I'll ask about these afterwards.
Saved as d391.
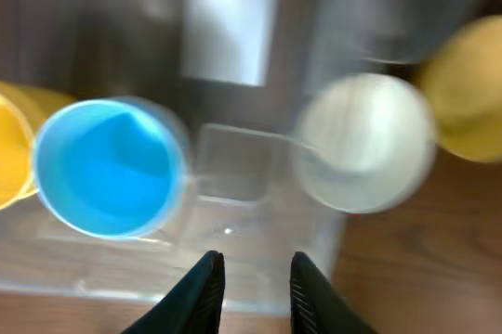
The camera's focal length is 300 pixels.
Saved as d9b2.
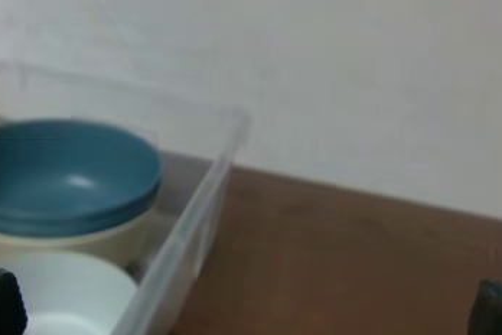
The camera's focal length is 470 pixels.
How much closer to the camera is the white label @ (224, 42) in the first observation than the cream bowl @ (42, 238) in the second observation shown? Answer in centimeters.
4.5
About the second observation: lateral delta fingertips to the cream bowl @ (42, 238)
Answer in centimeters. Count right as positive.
-13.4
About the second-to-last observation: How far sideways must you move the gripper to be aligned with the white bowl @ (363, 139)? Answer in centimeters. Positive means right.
10.9
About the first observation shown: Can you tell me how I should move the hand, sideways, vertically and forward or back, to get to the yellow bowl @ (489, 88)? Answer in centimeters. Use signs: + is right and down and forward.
23.7, -1.7, 23.8
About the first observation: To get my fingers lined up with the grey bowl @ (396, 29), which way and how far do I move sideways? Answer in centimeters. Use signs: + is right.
13.2
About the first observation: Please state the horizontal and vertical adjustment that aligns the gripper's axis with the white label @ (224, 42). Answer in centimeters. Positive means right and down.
-2.8, -6.0
